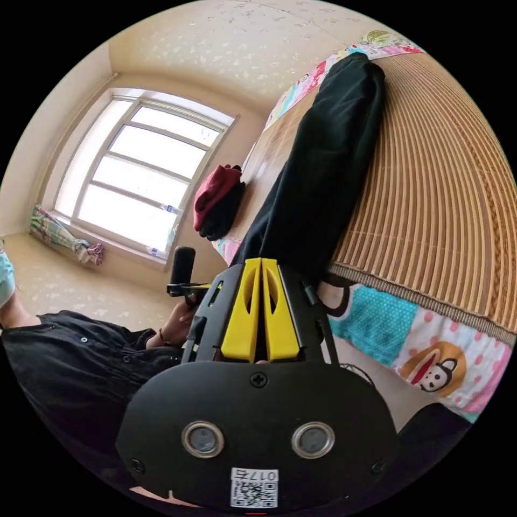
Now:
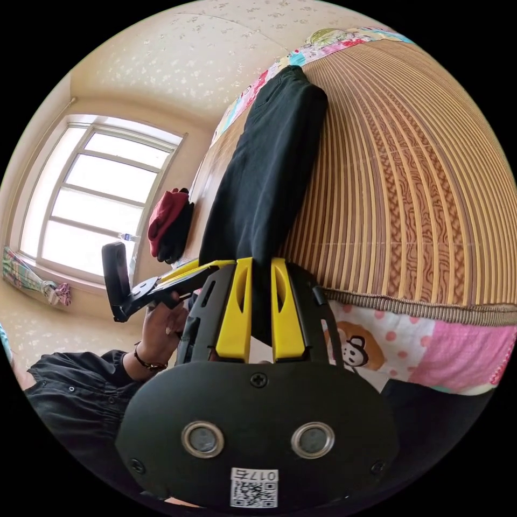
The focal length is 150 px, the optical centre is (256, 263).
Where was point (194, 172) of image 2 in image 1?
[246, 153]
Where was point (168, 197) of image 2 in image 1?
[220, 172]
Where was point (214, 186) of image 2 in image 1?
[271, 169]
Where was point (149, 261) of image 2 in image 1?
[189, 235]
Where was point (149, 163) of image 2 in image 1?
[198, 140]
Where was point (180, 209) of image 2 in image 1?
[230, 186]
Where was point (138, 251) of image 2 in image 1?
[179, 224]
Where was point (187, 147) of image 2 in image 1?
[239, 129]
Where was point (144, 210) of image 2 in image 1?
[190, 185]
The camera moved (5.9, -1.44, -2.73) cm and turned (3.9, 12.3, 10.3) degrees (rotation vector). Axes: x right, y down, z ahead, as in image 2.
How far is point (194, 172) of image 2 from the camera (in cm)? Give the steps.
Same point in image 1: (246, 153)
Lens distortion: too large to triangulate
Depth ~ 145.9 cm
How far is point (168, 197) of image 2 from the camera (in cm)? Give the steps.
Same point in image 1: (220, 172)
Lens distortion: too large to triangulate
Depth ~ 62.5 cm
